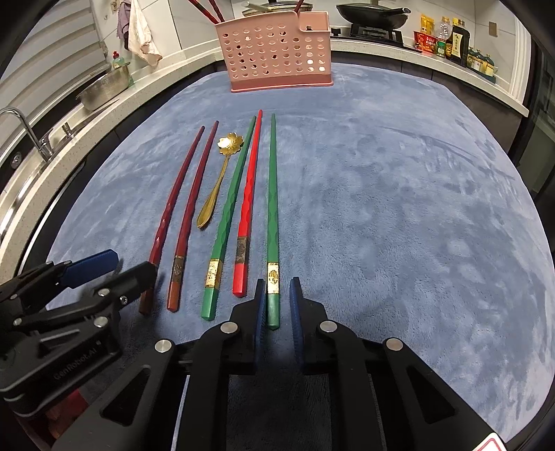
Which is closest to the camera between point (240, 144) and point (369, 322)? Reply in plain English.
The nearer one is point (369, 322).
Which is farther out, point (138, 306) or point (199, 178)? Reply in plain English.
Point (199, 178), I'd say.
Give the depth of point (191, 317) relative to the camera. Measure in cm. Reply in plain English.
It's about 12.2 centimetres away.
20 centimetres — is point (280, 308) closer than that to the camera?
yep
